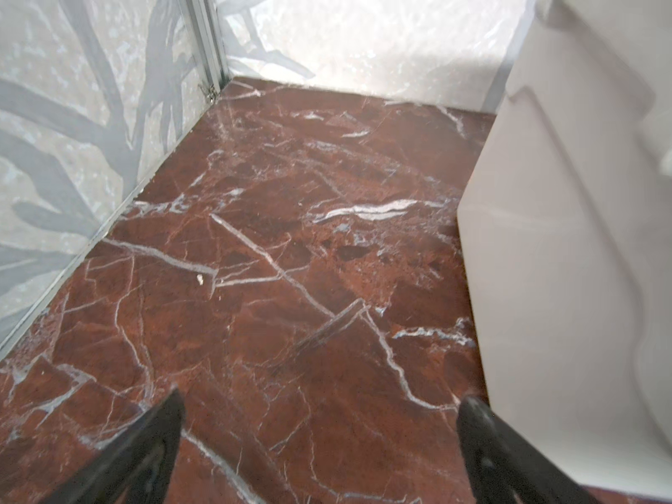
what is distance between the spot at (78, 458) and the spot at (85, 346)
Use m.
They're about 0.062 metres apart.
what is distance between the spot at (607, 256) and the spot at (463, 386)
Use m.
They're about 0.114 metres apart.
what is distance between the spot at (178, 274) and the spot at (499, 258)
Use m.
They're about 0.223 metres apart.
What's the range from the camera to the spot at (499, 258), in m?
The depth is 0.175 metres.
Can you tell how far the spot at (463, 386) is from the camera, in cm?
I'd estimate 18.4 centimetres.
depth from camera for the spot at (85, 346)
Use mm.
Maybe 179 millimetres.
